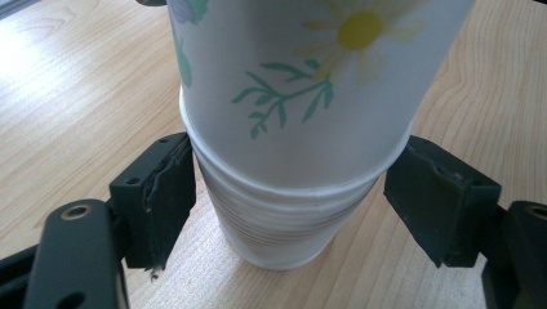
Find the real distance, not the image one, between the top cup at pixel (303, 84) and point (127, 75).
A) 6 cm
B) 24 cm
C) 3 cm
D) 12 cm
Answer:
B)
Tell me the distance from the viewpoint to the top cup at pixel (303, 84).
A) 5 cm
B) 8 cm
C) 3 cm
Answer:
A)
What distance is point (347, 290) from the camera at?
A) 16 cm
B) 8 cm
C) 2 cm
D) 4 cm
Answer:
A)
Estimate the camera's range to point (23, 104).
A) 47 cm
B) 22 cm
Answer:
B)
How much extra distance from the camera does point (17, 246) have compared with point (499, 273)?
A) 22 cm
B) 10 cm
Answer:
B)
